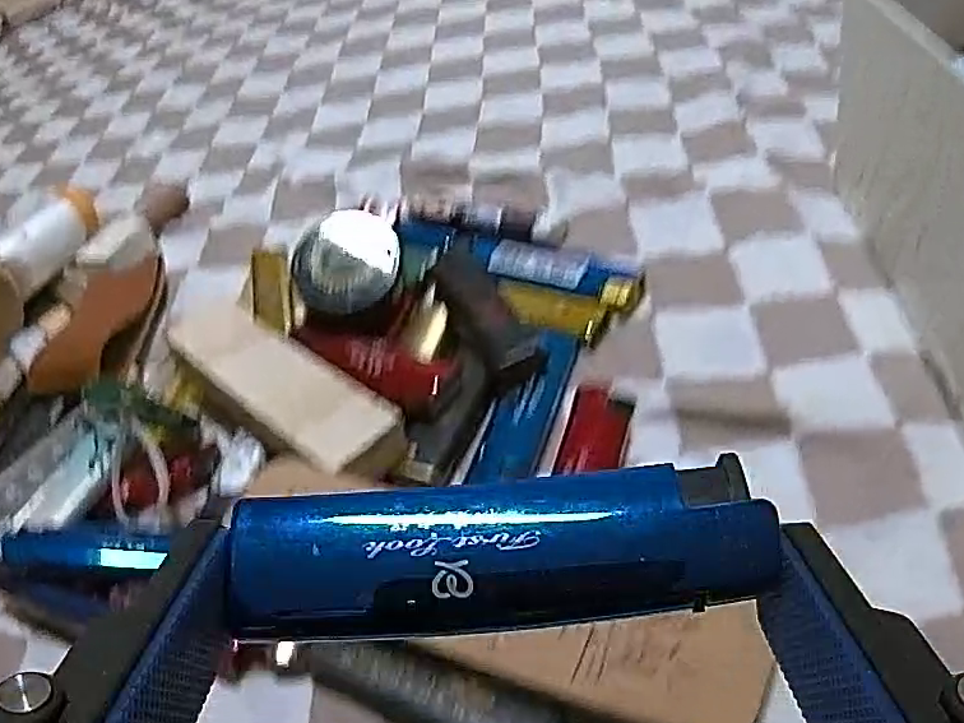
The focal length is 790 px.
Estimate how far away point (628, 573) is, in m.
0.10
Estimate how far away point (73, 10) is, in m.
0.86
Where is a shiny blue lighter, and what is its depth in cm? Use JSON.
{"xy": [648, 537], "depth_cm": 10.3}
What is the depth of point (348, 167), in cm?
45.4
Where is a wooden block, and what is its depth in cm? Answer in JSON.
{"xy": [301, 404], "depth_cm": 27.6}
